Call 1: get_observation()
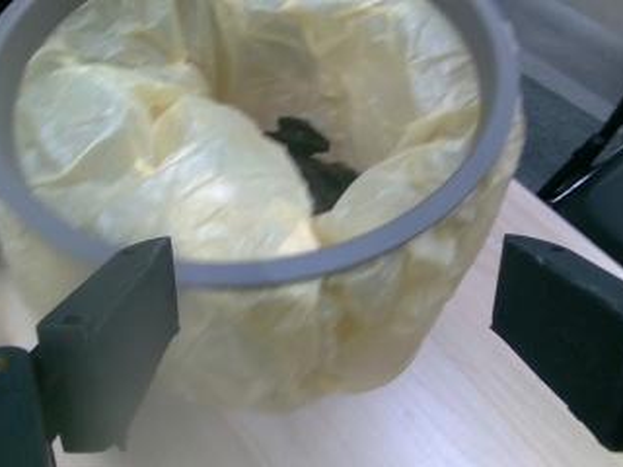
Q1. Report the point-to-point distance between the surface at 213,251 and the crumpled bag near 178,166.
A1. About 4.1 centimetres.

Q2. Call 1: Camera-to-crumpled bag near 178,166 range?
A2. About 15.9 centimetres.

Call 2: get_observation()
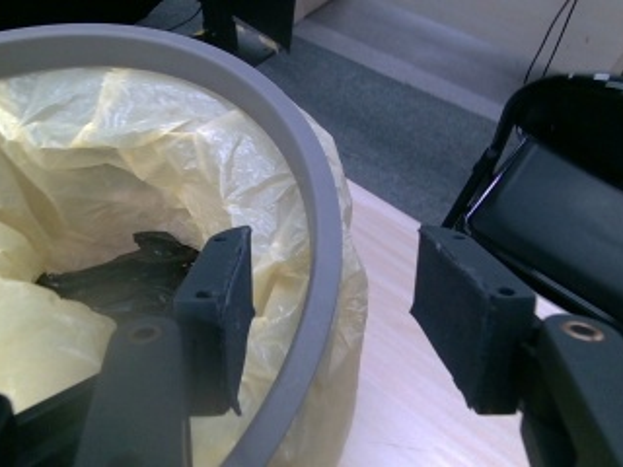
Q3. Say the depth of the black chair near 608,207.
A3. About 77.3 centimetres.

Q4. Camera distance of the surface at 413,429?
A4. About 33.8 centimetres.

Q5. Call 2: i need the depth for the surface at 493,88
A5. About 160.1 centimetres.

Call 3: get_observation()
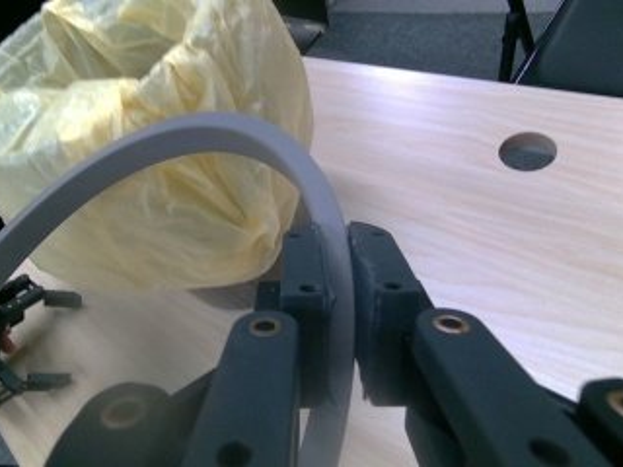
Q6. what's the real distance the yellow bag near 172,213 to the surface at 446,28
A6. About 162.8 centimetres.

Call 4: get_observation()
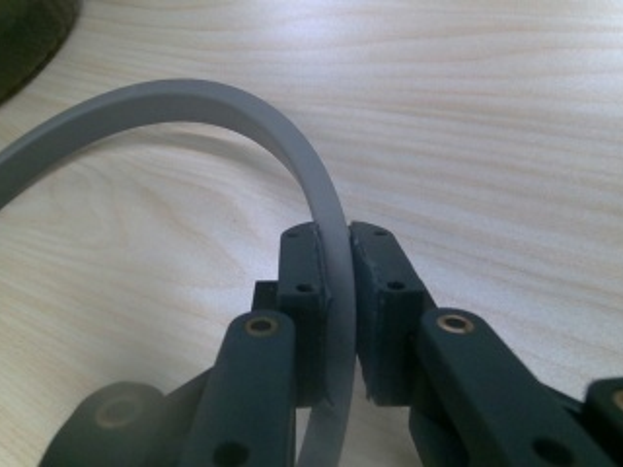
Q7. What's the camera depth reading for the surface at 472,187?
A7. About 14.1 centimetres.

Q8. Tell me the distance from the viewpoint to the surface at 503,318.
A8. About 12.0 centimetres.

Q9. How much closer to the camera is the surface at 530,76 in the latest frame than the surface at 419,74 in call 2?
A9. 148.4 centimetres.

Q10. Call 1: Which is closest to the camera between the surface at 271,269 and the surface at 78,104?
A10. The surface at 271,269.

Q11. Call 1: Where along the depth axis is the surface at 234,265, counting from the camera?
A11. About 12.5 centimetres.

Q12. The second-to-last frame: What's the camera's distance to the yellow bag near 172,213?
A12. About 23.2 centimetres.

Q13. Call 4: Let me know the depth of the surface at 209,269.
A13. About 15.1 centimetres.

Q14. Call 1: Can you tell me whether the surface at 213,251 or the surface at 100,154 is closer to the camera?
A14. The surface at 213,251.

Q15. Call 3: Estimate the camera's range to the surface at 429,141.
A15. About 45.9 centimetres.

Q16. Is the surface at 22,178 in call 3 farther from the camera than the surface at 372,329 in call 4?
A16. Yes.

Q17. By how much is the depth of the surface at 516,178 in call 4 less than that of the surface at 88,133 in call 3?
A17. 6.4 centimetres.

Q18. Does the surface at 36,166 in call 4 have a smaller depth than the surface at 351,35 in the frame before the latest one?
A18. Yes.

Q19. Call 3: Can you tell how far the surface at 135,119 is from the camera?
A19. About 20.4 centimetres.

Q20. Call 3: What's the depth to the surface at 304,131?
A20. About 32.2 centimetres.

